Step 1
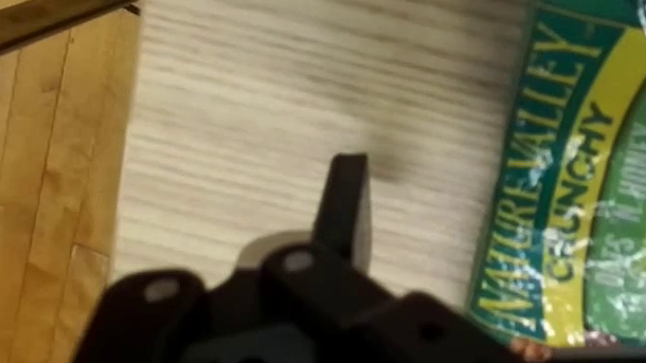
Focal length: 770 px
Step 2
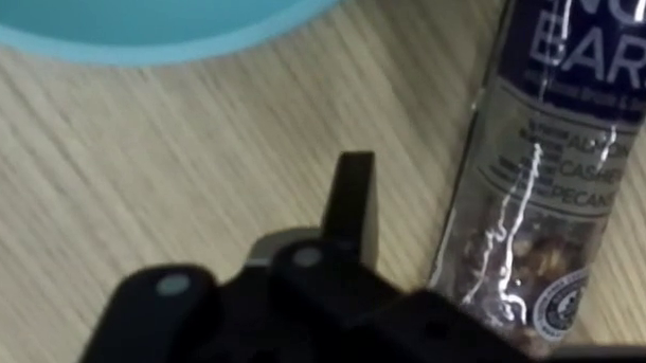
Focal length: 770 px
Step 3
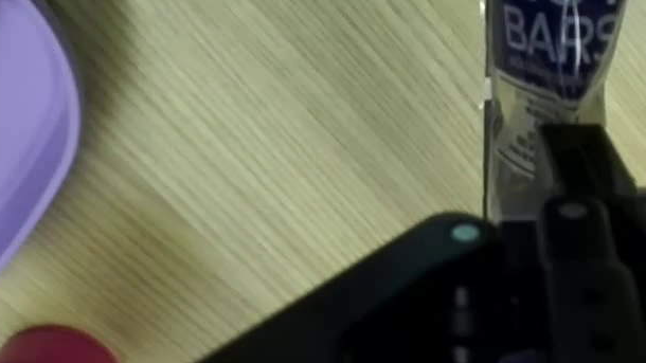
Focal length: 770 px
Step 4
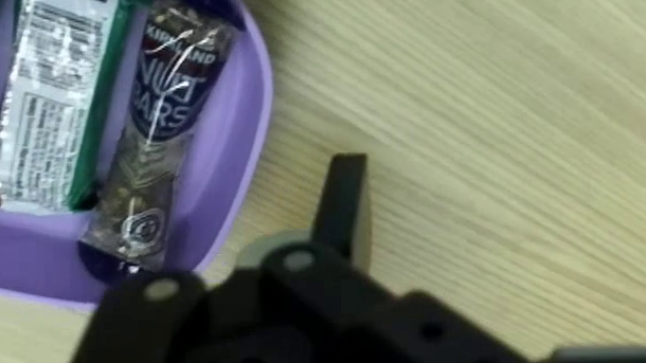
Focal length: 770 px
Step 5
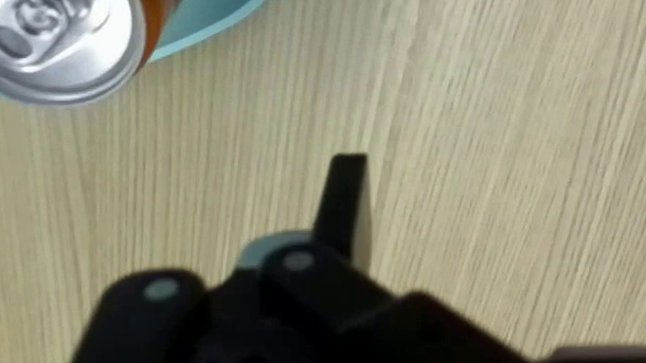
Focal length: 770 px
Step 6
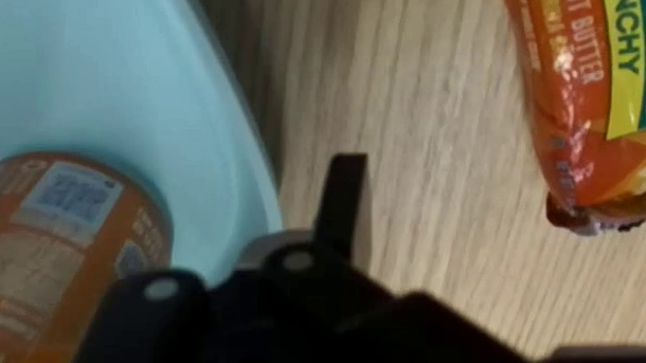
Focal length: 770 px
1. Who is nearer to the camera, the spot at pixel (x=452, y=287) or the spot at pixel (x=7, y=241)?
spot at pixel (x=7, y=241)
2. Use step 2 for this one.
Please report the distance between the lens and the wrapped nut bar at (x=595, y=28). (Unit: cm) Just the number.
14.2
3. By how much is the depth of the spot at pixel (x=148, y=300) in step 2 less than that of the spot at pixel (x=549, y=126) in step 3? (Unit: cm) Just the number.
3.8
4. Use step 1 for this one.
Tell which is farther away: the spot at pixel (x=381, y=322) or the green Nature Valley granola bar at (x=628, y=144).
green Nature Valley granola bar at (x=628, y=144)
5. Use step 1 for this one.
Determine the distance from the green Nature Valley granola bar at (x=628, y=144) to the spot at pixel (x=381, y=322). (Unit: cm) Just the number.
6.5
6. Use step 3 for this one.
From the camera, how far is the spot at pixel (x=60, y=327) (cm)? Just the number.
38.0
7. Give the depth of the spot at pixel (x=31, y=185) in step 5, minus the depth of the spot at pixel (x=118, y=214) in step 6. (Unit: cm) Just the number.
17.3
